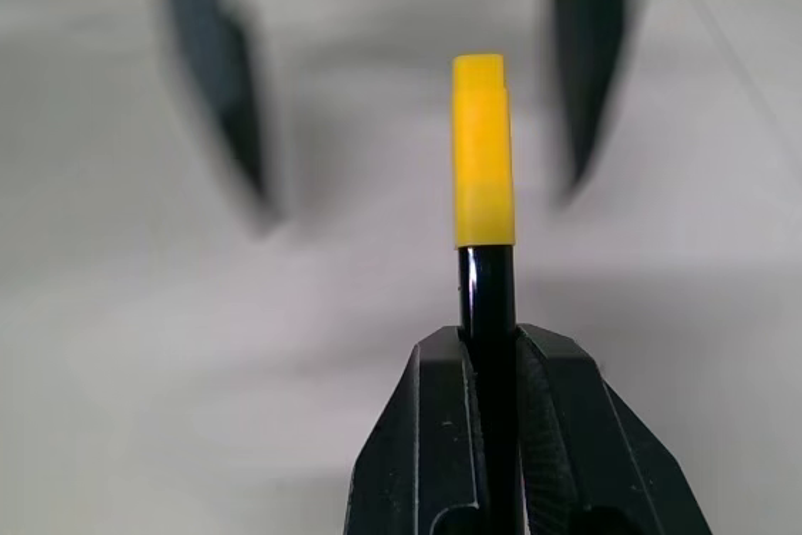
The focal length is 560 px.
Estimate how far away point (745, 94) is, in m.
0.234
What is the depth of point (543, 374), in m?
0.073
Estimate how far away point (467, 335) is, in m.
0.094
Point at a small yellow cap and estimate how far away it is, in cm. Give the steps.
Position in the image: (484, 172)
Edges: (481, 54), (485, 243)
Apparent size = √((485 - 481)² + (243 - 54)²) = 189 px
Real size ≈ 3.4 cm
Distance from the camera = focal length × real size / apparent size = 560 × 3.4 / 189 = 10.1 cm
